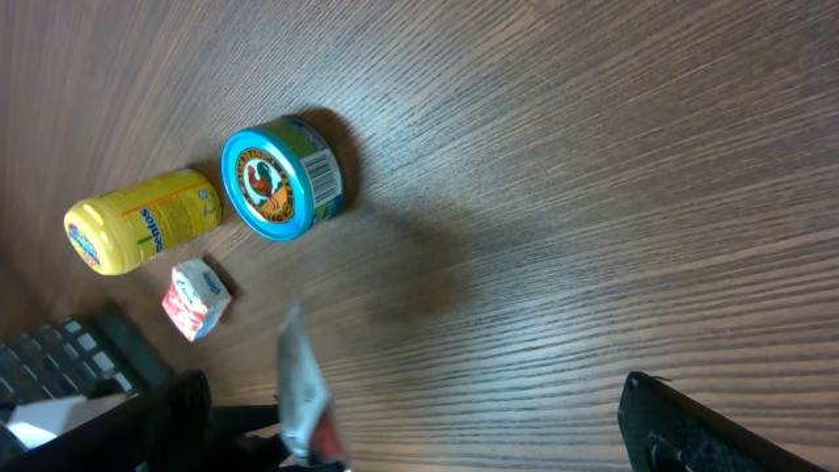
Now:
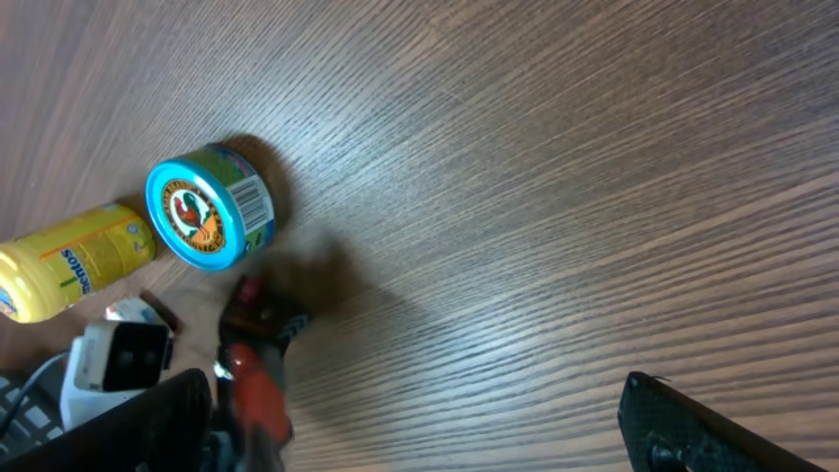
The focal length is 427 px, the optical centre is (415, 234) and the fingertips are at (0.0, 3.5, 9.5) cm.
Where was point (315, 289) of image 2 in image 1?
[374, 267]
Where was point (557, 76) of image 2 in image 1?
[665, 64]
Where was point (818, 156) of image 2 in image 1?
out of view
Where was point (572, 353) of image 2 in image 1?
[640, 357]
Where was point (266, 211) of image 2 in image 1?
[335, 186]
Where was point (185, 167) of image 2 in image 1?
[262, 136]
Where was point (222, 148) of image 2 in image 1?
[296, 121]
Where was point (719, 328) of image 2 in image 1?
[817, 350]
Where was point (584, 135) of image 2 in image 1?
[687, 129]
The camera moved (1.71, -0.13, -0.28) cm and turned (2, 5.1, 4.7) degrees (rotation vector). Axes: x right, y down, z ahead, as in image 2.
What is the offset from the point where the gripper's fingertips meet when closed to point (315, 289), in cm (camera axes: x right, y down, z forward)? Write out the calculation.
In image 1: (374, 267)
Lens distortion: small
With the camera's turn undone = (374, 267) rotated by (-2, -5.1, -4.7) degrees = (339, 287)
Disparity in x = 339 - 315 = 24 px
Pixels from centre = 339 - 415 = -76 px
Depth = (focal length * move right - pixels from centre * move ahead) / disparity = (427 * 1.71 - (-76) * (-0.28)) / 24 = (730.17 - 21.28) / 24 = 708.89 / 24 = 29.5 cm
Right of the camera = (x - centre x) * depth / focal length = (315 - 415) * 29.5 / 427 = -6.9 cm
Down from the camera = (y - centre y) * depth / focal length = (289 - 234) * 29.5 / 427 = 3.8 cm
From the fingertips = (right, down, depth) - fingertips = (-6.9, 3.8, 29.5) - (0.0, 3.5, 9.5) = (-6.9, 0.3, 20.0) cm
Between the fingers? no
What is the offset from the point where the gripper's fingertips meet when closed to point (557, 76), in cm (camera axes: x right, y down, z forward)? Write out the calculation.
In image 1: (665, 64)
Lens distortion: small
With the camera's turn undone = (665, 64) rotated by (-2, -5.1, -4.7) degrees = (600, 71)
Disparity in x = 600 - 557 = 43 px
Pixels from centre = 600 - 415 = 185 px
Depth = (focal length * move right - pixels from centre * move ahead) / disparity = (427 * 1.71 - 185 * (-0.28)) / 43 = (730.17 - (-51.8)) / 43 = 781.97 / 43 = 18.2 cm
Right of the camera = (x - centre x) * depth / focal length = (557 - 415) * 18.2 / 427 = 6.1 cm
Down from the camera = (y - centre y) * depth / focal length = (76 - 234) * 18.2 / 427 = -6.7 cm
From the fingertips = (right, down, depth) - fingertips = (6.1, -6.7, 18.2) - (0.0, 3.5, 9.5) = (6.1, -10.2, 8.7) cm
Between the fingers? no
